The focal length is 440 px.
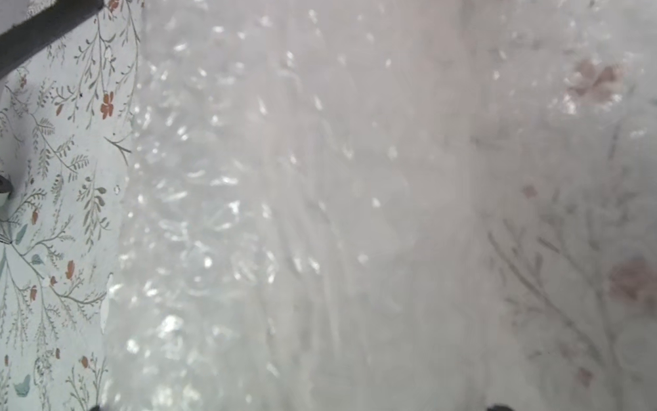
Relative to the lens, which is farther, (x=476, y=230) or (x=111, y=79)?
(x=111, y=79)

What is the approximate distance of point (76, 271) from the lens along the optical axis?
28.0 cm

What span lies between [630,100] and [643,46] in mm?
13

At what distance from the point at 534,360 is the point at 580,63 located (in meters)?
0.076

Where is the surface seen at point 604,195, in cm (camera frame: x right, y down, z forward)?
(7.0, -0.3, 11.7)

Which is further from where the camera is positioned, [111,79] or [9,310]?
[9,310]

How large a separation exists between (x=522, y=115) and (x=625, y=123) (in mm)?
25

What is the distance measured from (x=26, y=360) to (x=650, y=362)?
1.175 ft

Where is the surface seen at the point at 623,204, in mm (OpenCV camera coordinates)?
(73, 0, 115)

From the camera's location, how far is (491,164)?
0.441 ft

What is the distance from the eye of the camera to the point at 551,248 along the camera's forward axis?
0.403 ft

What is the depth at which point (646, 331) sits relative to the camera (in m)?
0.109

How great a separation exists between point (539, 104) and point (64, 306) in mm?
295

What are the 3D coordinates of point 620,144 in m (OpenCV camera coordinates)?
(0.074, -0.015, 0.117)

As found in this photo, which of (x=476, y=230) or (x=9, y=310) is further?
(x=9, y=310)

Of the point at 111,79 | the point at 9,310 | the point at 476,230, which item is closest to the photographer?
the point at 476,230

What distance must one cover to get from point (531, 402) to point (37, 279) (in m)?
0.333

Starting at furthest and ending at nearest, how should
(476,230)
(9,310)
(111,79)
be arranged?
(9,310), (111,79), (476,230)

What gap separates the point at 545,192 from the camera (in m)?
0.125

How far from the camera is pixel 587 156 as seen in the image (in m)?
0.121

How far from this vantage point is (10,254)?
35.4 centimetres

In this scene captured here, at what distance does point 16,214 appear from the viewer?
1.171ft

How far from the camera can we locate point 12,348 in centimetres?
32.4
